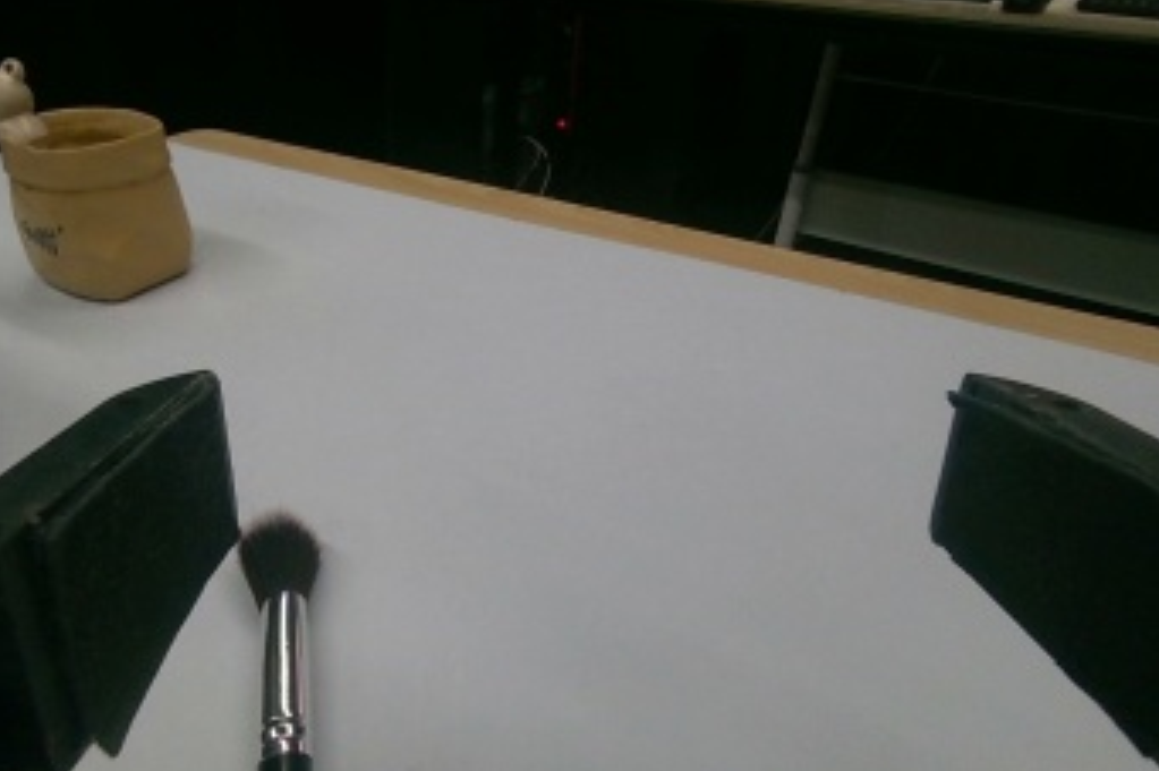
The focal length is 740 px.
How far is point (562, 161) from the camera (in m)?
1.990
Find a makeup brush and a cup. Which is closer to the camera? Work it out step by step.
Makeup brush: pixel (277, 545), depth ~ 21.1 cm
Cup: pixel (100, 215), depth ~ 34.5 cm
Depths: 21.1 < 34.5
Answer: makeup brush
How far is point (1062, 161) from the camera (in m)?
1.373
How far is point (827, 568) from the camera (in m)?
0.232
